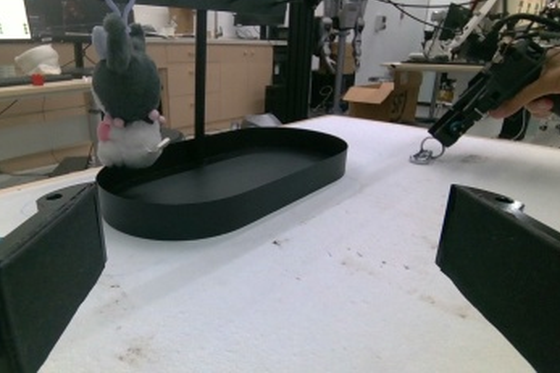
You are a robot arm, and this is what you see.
Exceeds 1.1 inches in width: the plush toy?
A) No B) Yes
B
Which object has the greater depth, the plush toy or the black oval tray?
A) the black oval tray B) the plush toy
A
real length of the plush toy?
A) 4.9 inches B) 2.8 inches C) 8.5 inches
A
Give an estimate of the distance between the plush toy at [128, 88] and the black oval tray at [225, 176].
A) 5.7 inches B) 3.7 inches
A
